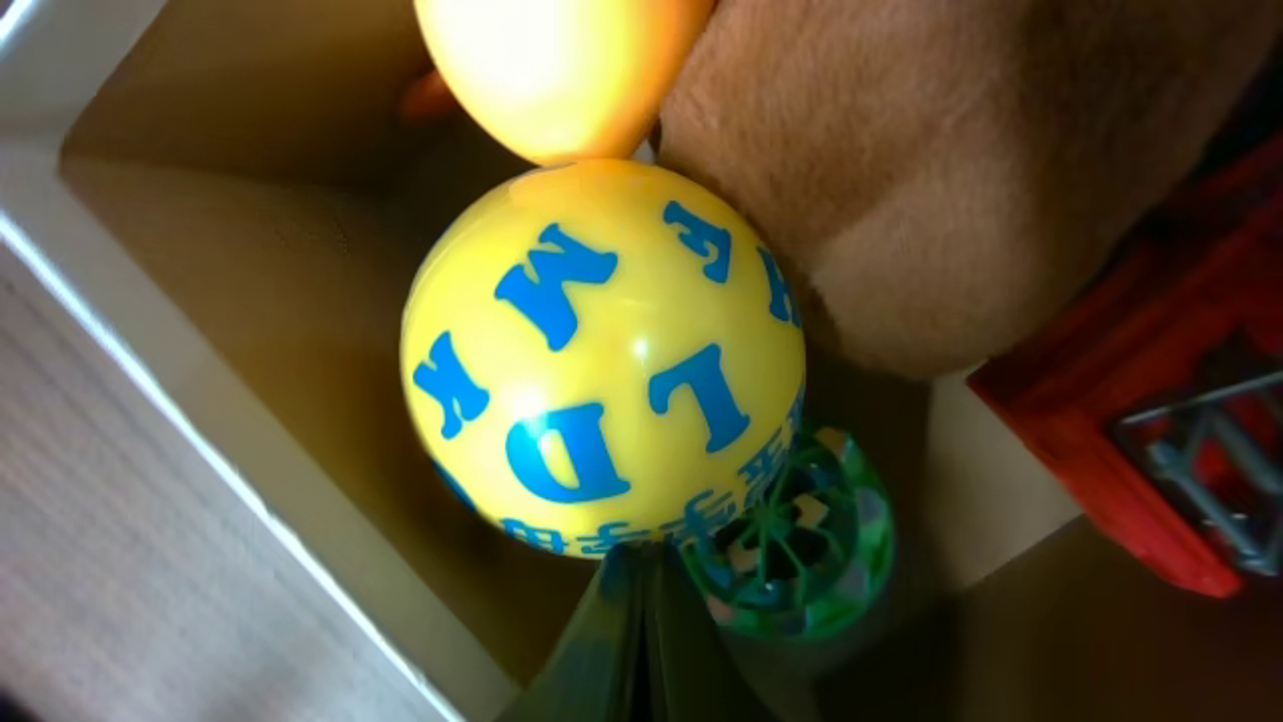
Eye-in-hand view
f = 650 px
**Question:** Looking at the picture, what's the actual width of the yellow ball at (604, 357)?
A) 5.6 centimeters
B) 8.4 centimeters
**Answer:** A)

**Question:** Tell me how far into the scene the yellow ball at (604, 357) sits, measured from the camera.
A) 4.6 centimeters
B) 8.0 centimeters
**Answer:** B)

